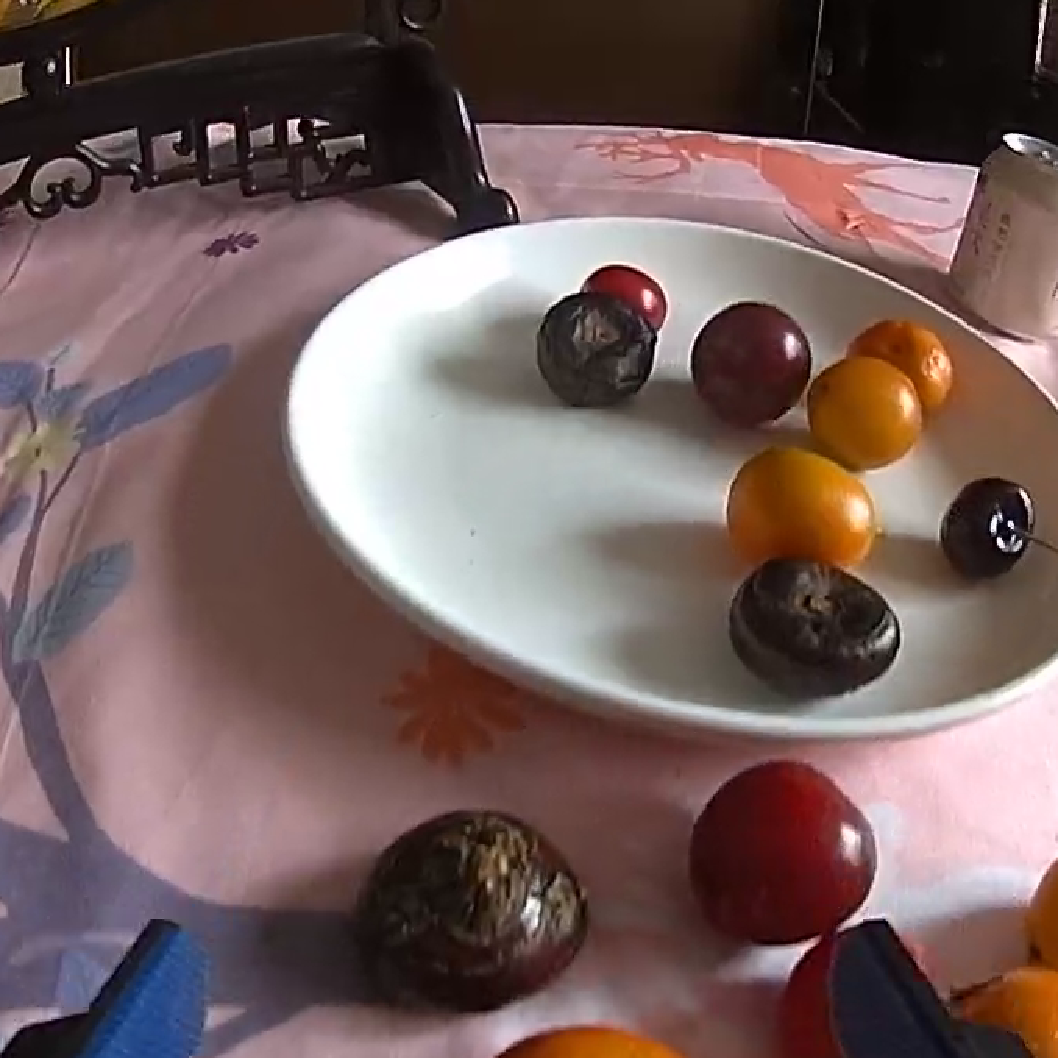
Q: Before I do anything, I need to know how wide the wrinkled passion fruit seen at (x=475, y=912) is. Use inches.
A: About 1.7 in.
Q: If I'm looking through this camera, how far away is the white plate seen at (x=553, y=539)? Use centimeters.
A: The depth is 26.9 cm.
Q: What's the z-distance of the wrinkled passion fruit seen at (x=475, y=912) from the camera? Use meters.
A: Looks like 0.173 m.
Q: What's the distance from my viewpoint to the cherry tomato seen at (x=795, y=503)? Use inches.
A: Roughly 9.5 in.
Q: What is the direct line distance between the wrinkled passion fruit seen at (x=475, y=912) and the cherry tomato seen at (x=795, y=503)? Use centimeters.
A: Roughly 13.7 cm in a straight line.
